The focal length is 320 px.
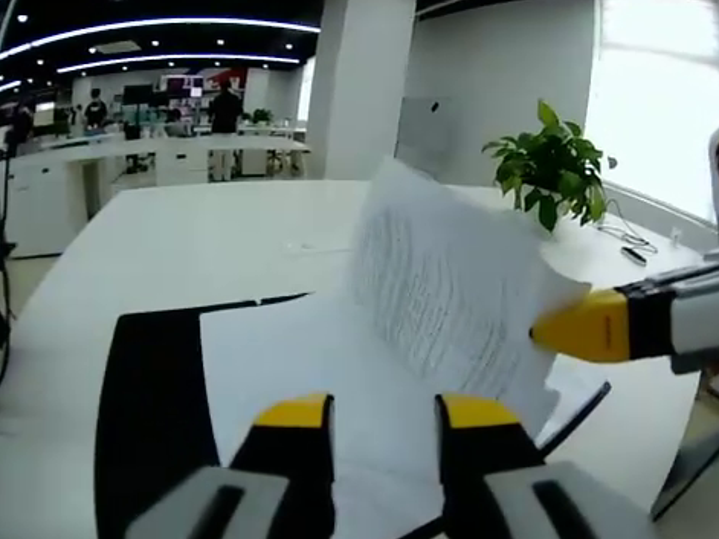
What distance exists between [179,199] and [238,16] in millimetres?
4619

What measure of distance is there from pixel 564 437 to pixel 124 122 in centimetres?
597.0

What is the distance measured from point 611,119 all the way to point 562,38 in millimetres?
863

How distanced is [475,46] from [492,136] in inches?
42.25

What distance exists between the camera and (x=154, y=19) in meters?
2.835

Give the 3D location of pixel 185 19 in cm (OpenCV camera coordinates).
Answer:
(-263.8, -350.2, 306.0)

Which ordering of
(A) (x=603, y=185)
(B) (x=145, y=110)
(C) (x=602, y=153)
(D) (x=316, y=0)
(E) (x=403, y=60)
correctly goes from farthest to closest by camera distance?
(B) (x=145, y=110)
(D) (x=316, y=0)
(E) (x=403, y=60)
(A) (x=603, y=185)
(C) (x=602, y=153)

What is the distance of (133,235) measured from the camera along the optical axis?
514mm

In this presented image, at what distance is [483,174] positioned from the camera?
2777 millimetres

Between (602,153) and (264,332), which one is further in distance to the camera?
(602,153)

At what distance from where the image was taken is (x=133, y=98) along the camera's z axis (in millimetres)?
3732

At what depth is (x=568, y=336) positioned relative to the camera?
0.374ft

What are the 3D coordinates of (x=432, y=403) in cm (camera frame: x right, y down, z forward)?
(6.0, 11.6, 25.3)

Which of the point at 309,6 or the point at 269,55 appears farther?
the point at 269,55

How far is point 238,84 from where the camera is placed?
5.673m

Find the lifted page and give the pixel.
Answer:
(443,284)

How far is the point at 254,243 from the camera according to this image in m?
0.544

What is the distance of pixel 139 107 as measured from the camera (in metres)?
3.869
